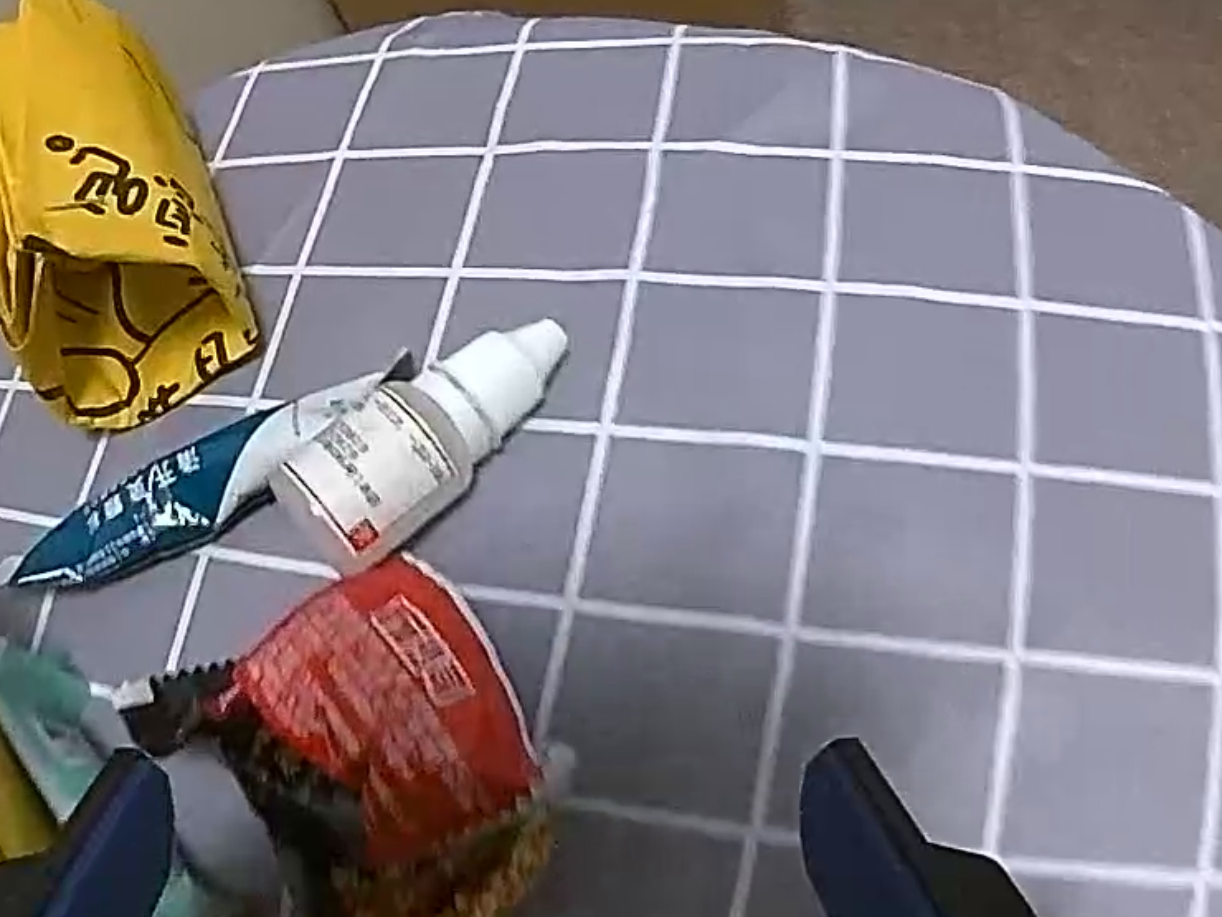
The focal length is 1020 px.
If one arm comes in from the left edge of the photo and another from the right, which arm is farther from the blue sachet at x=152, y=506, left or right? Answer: right
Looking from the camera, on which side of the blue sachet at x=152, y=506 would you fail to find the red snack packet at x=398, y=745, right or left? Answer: left
